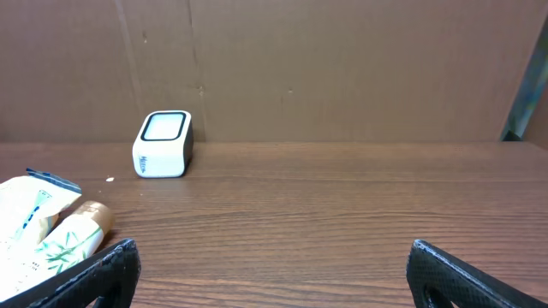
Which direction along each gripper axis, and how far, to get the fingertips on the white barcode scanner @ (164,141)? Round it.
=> left: 19 centimeters, down: 11 centimeters and forward: 38 centimeters
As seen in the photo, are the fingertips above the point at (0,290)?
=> yes
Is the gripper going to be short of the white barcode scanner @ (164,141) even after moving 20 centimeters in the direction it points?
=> yes
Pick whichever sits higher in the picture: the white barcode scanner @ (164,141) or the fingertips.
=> the white barcode scanner @ (164,141)
